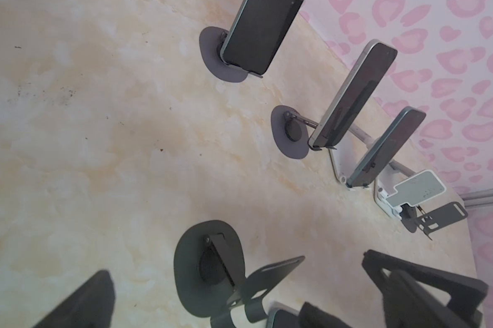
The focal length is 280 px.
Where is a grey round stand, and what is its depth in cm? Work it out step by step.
Pixel: (212, 36)
Endpoints: (205, 27), (233, 82)
Span in pixels = sqrt((233 - 205)^2 + (82 - 27)^2) = 62 px
True span: about 8.2 cm
Depth = focal length * true span / span in pixels = 280 * 8.2 / 62 = 37.0 cm
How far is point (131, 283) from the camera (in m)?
0.24
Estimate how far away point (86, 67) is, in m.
0.28
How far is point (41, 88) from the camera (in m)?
0.24
